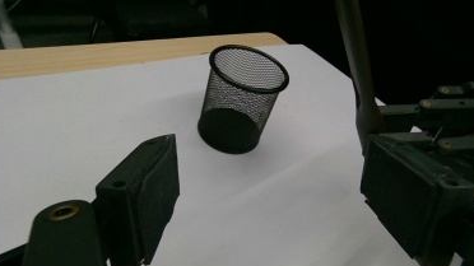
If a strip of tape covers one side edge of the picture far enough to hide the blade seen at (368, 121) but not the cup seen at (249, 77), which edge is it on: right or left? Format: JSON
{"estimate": "right"}
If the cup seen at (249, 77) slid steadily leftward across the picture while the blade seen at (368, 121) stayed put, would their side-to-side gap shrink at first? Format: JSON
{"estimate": "no"}
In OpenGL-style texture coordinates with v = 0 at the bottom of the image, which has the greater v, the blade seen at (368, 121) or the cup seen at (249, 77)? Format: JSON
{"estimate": "the cup"}
